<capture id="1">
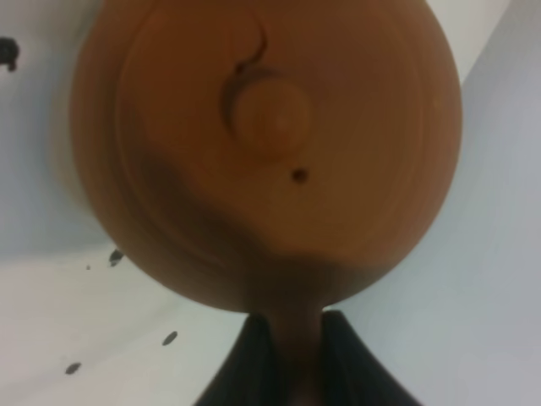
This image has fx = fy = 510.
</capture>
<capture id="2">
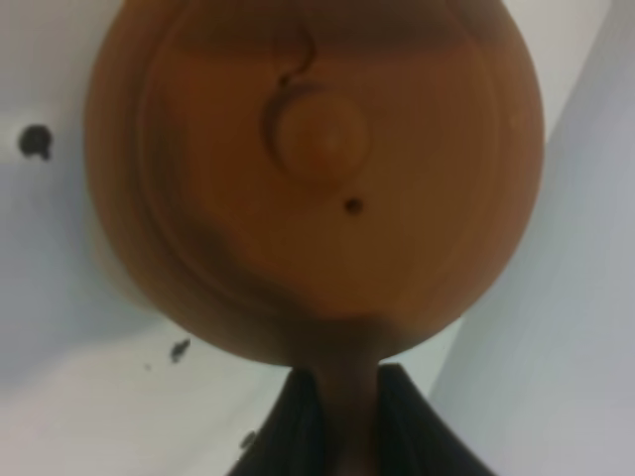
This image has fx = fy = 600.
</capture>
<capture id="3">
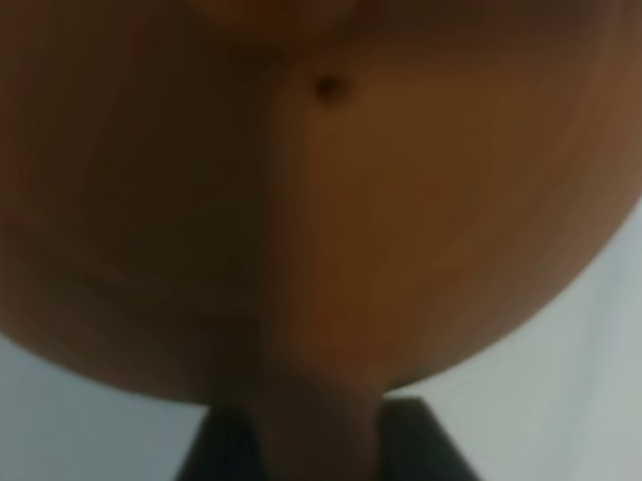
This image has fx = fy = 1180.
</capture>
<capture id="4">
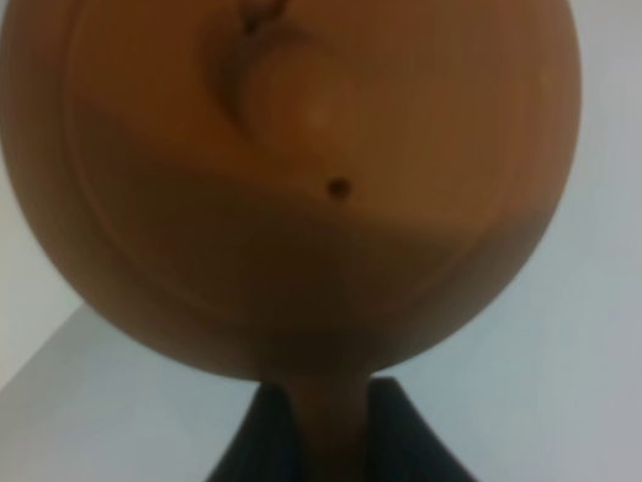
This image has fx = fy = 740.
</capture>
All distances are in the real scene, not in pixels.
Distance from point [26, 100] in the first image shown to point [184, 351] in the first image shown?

233 millimeters

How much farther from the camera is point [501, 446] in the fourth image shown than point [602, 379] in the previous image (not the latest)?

61 millimeters

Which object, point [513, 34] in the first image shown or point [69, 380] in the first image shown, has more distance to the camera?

point [513, 34] in the first image shown

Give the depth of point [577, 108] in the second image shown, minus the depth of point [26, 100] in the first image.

252 millimeters

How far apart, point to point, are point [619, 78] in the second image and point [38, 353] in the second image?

388 millimeters

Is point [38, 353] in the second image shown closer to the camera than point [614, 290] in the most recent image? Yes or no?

yes

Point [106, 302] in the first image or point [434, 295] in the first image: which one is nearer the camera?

point [106, 302] in the first image

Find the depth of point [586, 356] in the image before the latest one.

323 millimeters

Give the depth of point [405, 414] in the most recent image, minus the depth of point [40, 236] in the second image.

-82 millimeters

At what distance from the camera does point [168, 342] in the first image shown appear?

331 millimeters

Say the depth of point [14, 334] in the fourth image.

342 millimeters

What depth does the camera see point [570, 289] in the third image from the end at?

445 millimeters

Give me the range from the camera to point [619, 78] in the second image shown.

405 millimeters

